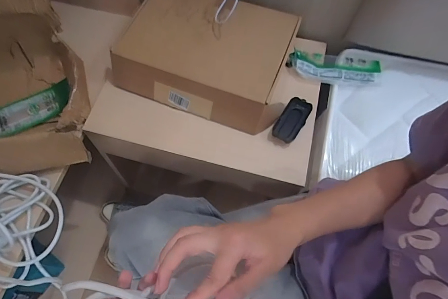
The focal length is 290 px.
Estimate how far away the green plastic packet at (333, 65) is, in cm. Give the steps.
Endpoints: (286, 62), (380, 74)
True span ~ 22.7 cm
Span in pixels = sqrt((380 - 286)**2 + (74 - 62)**2) = 95 px
Distance from the camera = focal length * true span / span in pixels = 290 * 22.7 / 95 = 69.3 cm
